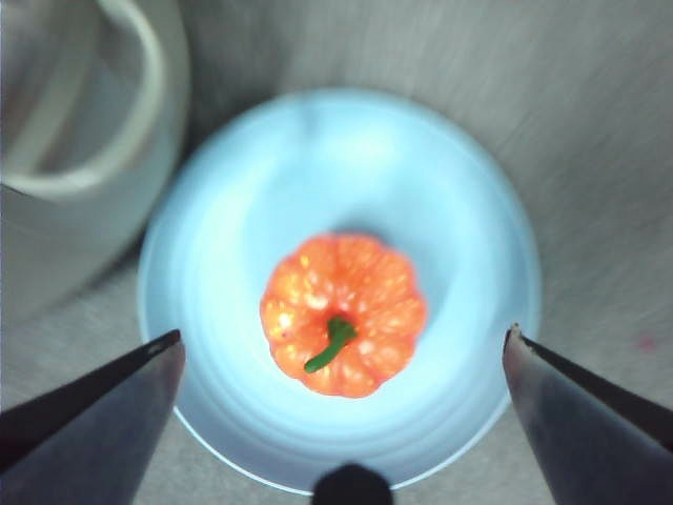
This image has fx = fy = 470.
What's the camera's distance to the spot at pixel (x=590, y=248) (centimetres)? I'd say 26.3 cm.
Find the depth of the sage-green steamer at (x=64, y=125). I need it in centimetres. Estimated at 15.8 cm.
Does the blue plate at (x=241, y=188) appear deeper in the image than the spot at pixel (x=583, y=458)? Yes.
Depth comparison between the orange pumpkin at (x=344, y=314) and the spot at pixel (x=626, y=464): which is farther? The orange pumpkin at (x=344, y=314) is further.
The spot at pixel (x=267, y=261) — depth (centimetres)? I'd estimate 26.5 cm.
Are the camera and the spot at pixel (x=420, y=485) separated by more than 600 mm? No.
